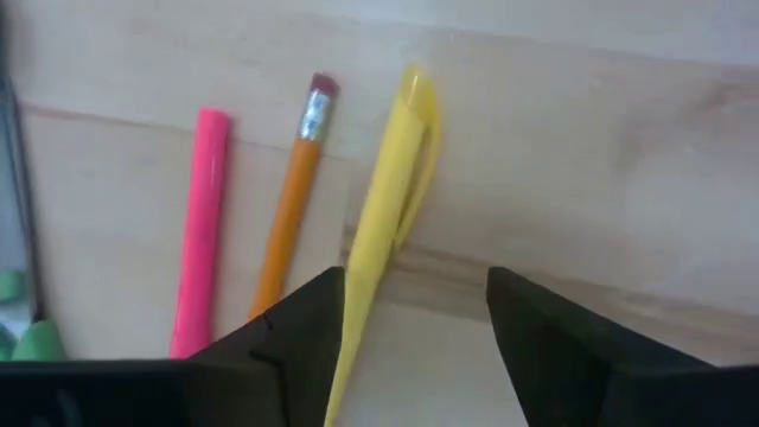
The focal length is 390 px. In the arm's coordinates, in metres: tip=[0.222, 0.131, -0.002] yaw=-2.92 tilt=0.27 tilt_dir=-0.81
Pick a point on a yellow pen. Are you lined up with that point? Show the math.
Yellow pen: at (386, 225)
Spot straight below the gripper: (419, 264)
Error right in the picture ≈ -0.010 m
Error up in the picture ≈ 0.014 m
Picture right, in the arm's axes = (cos(yaw), sin(yaw)) = (cos(-2.92), sin(-2.92)) = (-0.976, -0.220)
Picture up, in the arm's axes = (-sin(yaw), cos(yaw)) = (0.220, -0.976)
Move = error right · picture right + error up · picture up = -0.010 · (-0.976, -0.220) + 0.014 · (0.220, -0.976) = (0.013, -0.011) m
Target = tip + move = (0.222, 0.131) + (0.013, -0.011) = (0.235, 0.120) m
Length of the move = √(0.013² + (-0.011)²) = 0.017 m
Lined up (within 0.02 m)? 0.017 < 0.02, so yes
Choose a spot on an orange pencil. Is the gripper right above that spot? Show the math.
Orange pencil: at (291, 190)
Spot straight below the gripper: (419, 264)
Error right in the picture ≈ -0.042 m
Error up in the picture ≈ 0.025 m
Picture right, in the arm's axes = (cos(yaw), sin(yaw)) = (cos(-2.92), sin(-2.92)) = (-0.976, -0.220)
Picture up, in the arm's axes = (-sin(yaw), cos(yaw)) = (0.220, -0.976)
Move = error right · picture right + error up · picture up = -0.042 · (-0.976, -0.220) + 0.025 · (0.220, -0.976) = (0.046, -0.015) m
Target = tip + move = (0.222, 0.131) + (0.046, -0.015) = (0.268, 0.116) m
Length of the move = √(0.046² + (-0.015)²) = 0.048 m
Lined up (within 0.02 m)? 0.048 ≥ 0.02, so no
